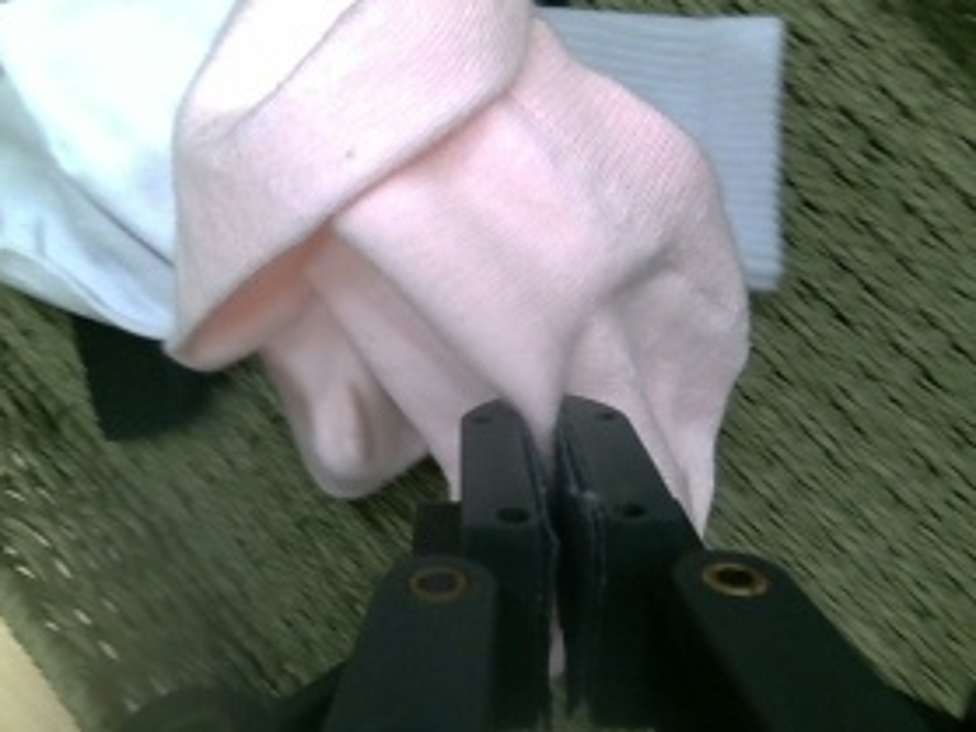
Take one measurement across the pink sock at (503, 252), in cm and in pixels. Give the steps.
Actual size ~ 9.9 cm
Edges: (181, 224), (739, 273)
Size in pixels = sqrt((739 - 181)**2 + (273 - 224)**2) = 560 px
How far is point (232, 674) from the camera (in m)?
0.207
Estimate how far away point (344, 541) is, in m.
0.207
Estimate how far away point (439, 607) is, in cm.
6.9
